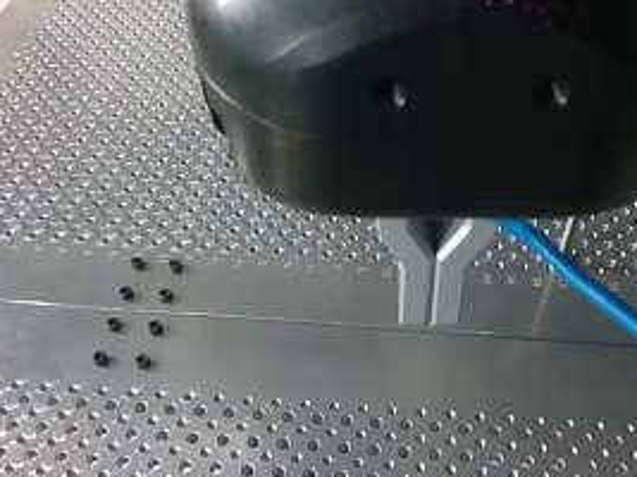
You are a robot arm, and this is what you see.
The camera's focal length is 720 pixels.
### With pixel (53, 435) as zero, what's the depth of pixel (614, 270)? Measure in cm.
7.6cm.

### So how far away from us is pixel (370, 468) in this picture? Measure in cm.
46.1cm.

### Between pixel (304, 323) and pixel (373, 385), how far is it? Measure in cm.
7.4cm.

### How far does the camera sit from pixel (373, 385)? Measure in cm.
50.4cm.

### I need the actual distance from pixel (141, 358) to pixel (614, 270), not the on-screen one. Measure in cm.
36.9cm.

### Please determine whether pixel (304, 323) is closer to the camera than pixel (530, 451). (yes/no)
No.

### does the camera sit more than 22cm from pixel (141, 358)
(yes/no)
Yes.

